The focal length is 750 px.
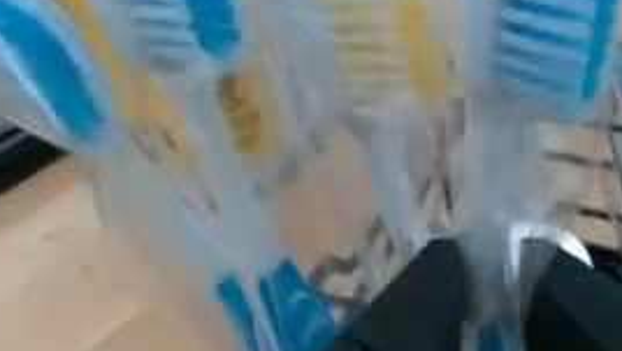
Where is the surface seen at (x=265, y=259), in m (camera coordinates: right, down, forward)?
(-0.006, 0.013, 0.118)

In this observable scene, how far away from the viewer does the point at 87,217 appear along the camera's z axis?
0.345 m

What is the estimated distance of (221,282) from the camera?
4.70 inches

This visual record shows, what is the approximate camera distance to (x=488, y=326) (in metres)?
0.098

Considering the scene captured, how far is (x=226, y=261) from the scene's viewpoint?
118 millimetres

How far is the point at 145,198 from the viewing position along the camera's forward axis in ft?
0.378

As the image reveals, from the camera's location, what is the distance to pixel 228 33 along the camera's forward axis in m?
0.094

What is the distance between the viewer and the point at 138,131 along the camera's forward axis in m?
0.111

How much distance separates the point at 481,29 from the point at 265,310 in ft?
0.189

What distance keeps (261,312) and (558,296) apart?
51 millimetres

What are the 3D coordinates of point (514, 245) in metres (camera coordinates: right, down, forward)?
(0.026, 0.009, 0.096)

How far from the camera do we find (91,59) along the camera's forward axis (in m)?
0.106

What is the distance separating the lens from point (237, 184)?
0.115 metres

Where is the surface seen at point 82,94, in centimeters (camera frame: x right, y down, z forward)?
(-3.0, -1.1, 10.6)

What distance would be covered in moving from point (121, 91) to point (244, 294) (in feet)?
0.116
